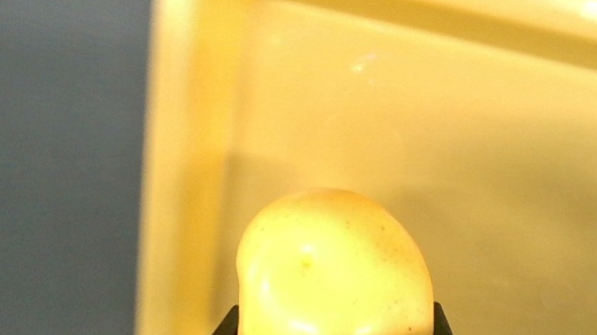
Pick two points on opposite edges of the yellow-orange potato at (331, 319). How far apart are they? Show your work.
True size ≈ 5.6 cm
Opposite edges: (238, 315), (432, 324)
Size in pixels = √((432 - 238)² + (324 - 315)²) = 194 px
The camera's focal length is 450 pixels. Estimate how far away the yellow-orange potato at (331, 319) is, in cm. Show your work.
Depth = focal length × true size / size in pixels = 450 × 5.6 / 194 = 13.0 cm
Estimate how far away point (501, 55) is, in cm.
18.7
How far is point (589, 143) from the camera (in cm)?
19.7
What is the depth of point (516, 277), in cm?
21.9
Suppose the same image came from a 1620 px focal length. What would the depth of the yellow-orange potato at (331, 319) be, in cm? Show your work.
Depth = focal length × true size / size in pixels = 1620 × 5.6 / 194 = 46.8 cm
